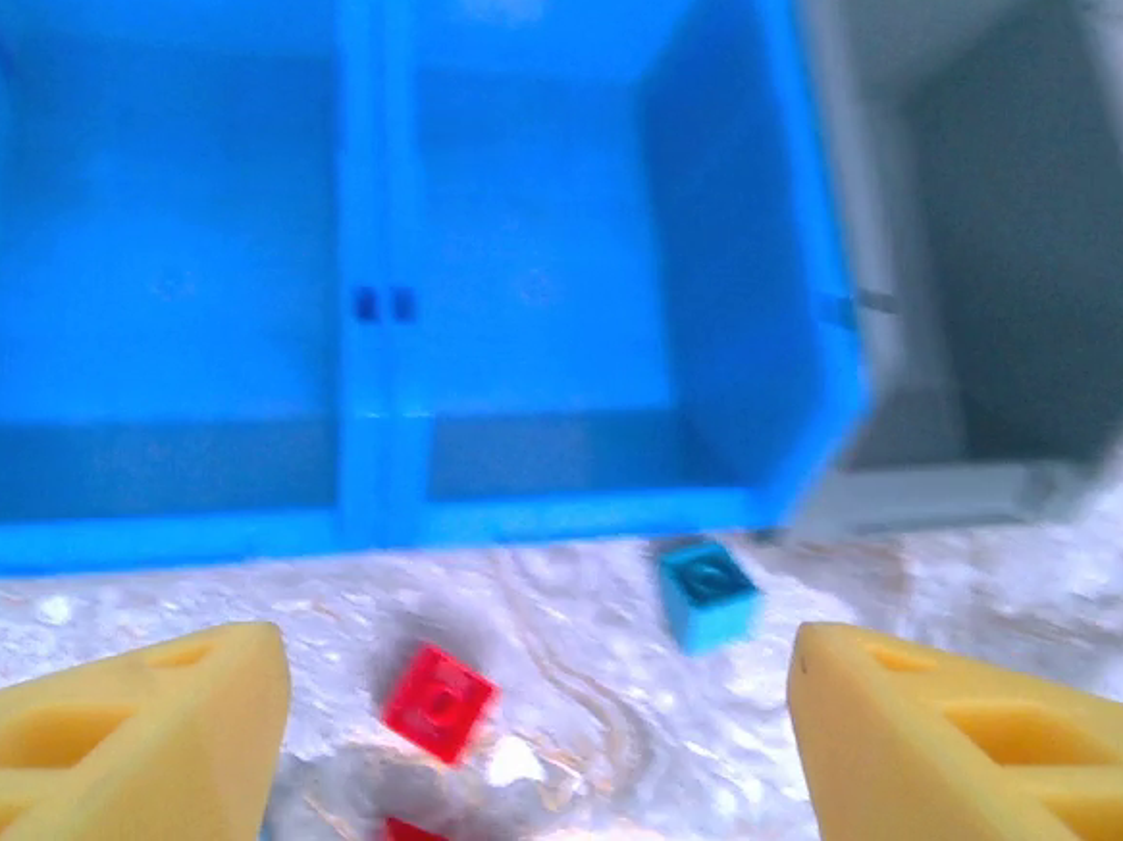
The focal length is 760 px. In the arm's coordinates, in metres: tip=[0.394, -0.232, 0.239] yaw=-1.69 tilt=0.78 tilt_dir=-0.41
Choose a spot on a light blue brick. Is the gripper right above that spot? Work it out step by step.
Light blue brick: pixel (707, 595)
Going straight down, the gripper lands at: (387, 628)
Error right in the image ≈ 0.127 m
Error up in the image ≈ 0.012 m
Image right, in the arm's axes = (cos(yaw), sin(yaw)) = (cos(-1.69), sin(-1.69)) = (-0.119, -0.993)
Image up, in the arm's axes = (-sin(yaw), cos(yaw)) = (0.993, -0.119)
Move = error right × image right + error up × image up = 0.127 × (-0.119, -0.993) + 0.012 × (0.993, -0.119) = (-0.003, -0.128) m
Target = tip + move = (0.394, -0.232) + (-0.003, -0.128) = (0.391, -0.360) m
Distance to move = √((-0.003)² + (-0.128)²) = 0.128 m
Lined up (within 0.02 m)? 0.128 ≥ 0.02, so no
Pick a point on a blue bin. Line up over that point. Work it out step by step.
Blue bin: pixel (234, 331)
Going straight down, the gripper lands at: (387, 628)
Error right in the image ≈ -0.067 m
Error up in the image ≈ 0.115 m
Image right, in the arm's axes = (cos(yaw), sin(yaw)) = (cos(-1.69), sin(-1.69)) = (-0.119, -0.993)
Image up, in the arm's axes = (-sin(yaw), cos(yaw)) = (0.993, -0.119)
Move = error right × image right + error up × image up = -0.067 × (-0.119, -0.993) + 0.115 × (0.993, -0.119) = (0.122, 0.053) m
Target = tip + move = (0.394, -0.232) + (0.122, 0.053) = (0.516, -0.179) m
Distance to move = √(0.122² + 0.053²) = 0.133 m
Lined up to begin with (within 0.02 m)? 0.133 ≥ 0.02, so no
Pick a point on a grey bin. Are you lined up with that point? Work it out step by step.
Grey bin: pixel (966, 81)
Going straight down, the gripper lands at: (387, 628)
Error right in the image ≈ 0.270 m
Error up in the image ≈ 0.261 m
Image right, in the arm's axes = (cos(yaw), sin(yaw)) = (cos(-1.69), sin(-1.69)) = (-0.119, -0.993)
Image up, in the arm's axes = (-sin(yaw), cos(yaw)) = (0.993, -0.119)
Move = error right × image right + error up × image up = 0.270 × (-0.119, -0.993) + 0.261 × (0.993, -0.119) = (0.227, -0.299) m
Target = tip + move = (0.394, -0.232) + (0.227, -0.299) = (0.621, -0.531) m
Distance to move = √(0.227² + (-0.299)²) = 0.375 m
Lined up (within 0.02 m)? 0.375 ≥ 0.02, so no
